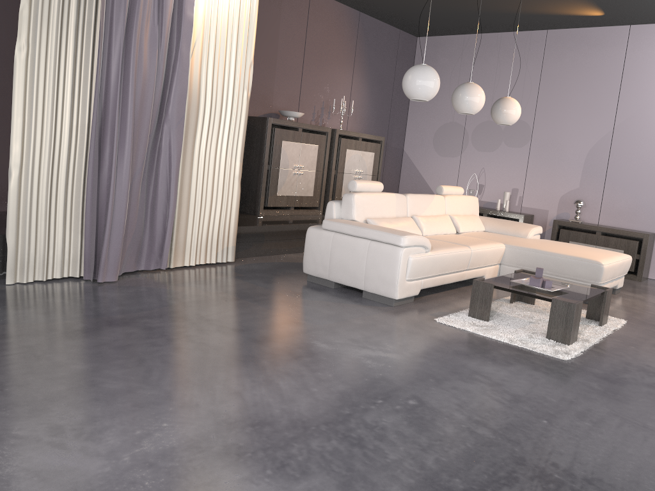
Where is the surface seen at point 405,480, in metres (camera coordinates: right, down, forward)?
(0.26, 0.87, 1.87)

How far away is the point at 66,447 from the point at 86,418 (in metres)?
0.20

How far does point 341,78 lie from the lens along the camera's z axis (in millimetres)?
7546

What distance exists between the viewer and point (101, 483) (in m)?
1.67

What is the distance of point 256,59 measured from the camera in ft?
20.9

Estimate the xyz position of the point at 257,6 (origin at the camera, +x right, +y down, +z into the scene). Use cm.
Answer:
(-59, -179, 478)

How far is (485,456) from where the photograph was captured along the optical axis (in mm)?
2081

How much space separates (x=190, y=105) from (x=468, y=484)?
3451mm

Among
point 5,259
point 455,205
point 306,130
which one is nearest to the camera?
point 5,259

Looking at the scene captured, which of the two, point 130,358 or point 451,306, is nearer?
point 130,358

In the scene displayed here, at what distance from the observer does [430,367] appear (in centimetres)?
295

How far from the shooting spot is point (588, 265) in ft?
16.2

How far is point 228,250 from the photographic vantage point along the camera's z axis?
4.97m

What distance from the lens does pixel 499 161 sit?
7.93 m

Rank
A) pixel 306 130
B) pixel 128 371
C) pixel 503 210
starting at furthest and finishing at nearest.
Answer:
pixel 503 210
pixel 306 130
pixel 128 371

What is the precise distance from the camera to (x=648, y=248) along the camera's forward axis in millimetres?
6458

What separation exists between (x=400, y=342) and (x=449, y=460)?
4.20ft

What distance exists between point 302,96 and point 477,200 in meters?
2.47

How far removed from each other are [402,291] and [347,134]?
11.4 ft

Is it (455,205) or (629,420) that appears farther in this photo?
(455,205)

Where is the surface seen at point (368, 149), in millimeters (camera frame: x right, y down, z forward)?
(550, -902, 7555)

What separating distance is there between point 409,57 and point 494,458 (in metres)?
7.43

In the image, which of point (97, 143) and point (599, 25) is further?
point (599, 25)
